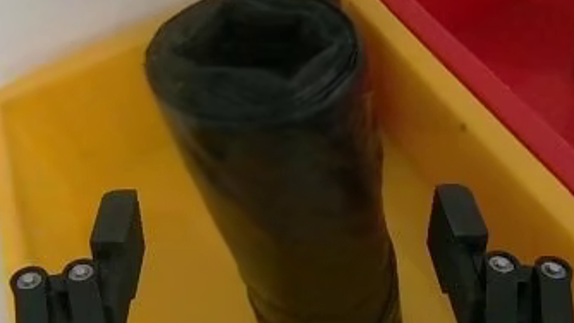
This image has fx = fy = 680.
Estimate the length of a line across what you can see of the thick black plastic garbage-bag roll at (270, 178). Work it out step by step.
Physical span: about 4.3 cm
Edge pixels: (201, 192), (380, 158)
Span in the image = sqrt((380 - 201)^2 + (192 - 158)^2) = 182 px
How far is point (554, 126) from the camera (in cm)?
32.2
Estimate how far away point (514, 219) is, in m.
0.23
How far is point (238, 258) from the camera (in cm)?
18.6
